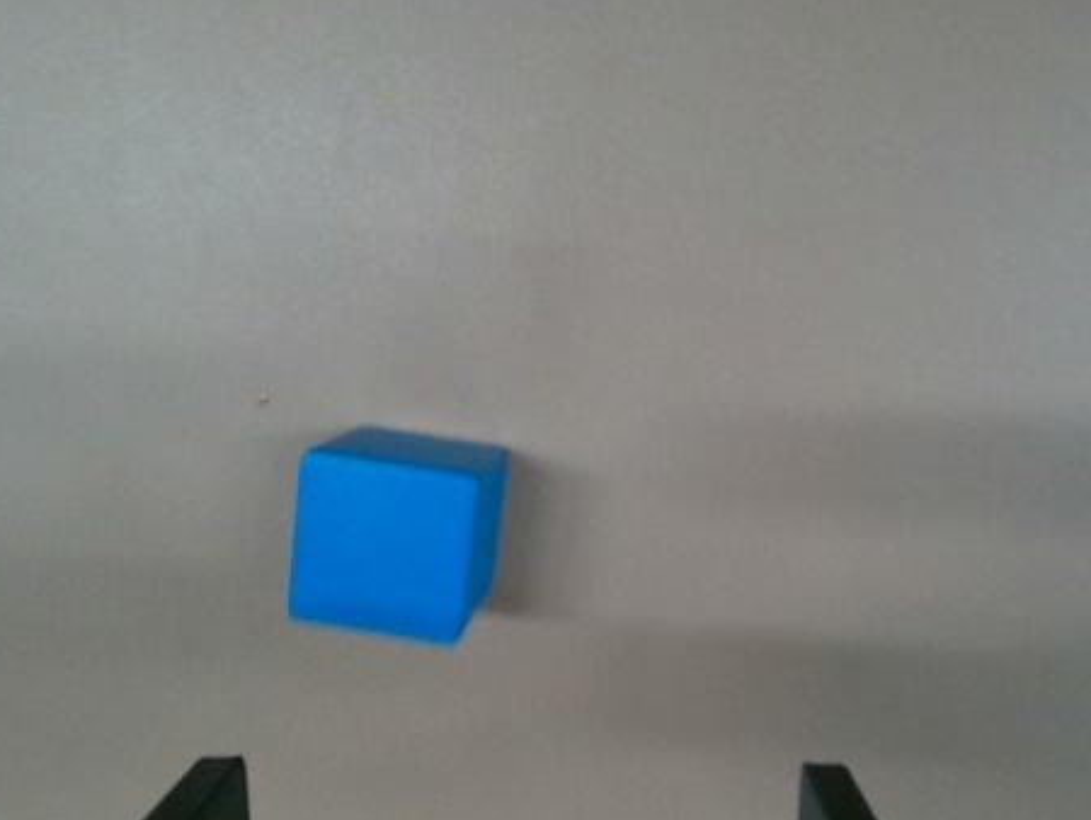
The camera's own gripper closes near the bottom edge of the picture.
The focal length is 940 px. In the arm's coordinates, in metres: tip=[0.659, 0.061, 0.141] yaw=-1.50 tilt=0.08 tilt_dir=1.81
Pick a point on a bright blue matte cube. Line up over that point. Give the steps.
Bright blue matte cube: pixel (398, 520)
Spot straight below the gripper: (591, 574)
Gap right in the picture ≈ -0.047 m
Gap up in the picture ≈ 0.028 m
Picture right, in the arm's axes = (cos(yaw), sin(yaw)) = (cos(-1.50), sin(-1.50)) = (0.071, -0.997)
Picture up, in the arm's axes = (-sin(yaw), cos(yaw)) = (0.997, 0.071)
Move = gap right × picture right + gap up × picture up = -0.047 × (0.071, -0.997) + 0.028 × (0.997, 0.071) = (0.025, 0.049) m
Goal = tip + move = (0.659, 0.061) + (0.025, 0.049) = (0.684, 0.110) m
Distance to move = √(0.025² + 0.049²) = 0.055 m
Lined up before moving (within 0.02 m)? 0.055 ≥ 0.02, so no
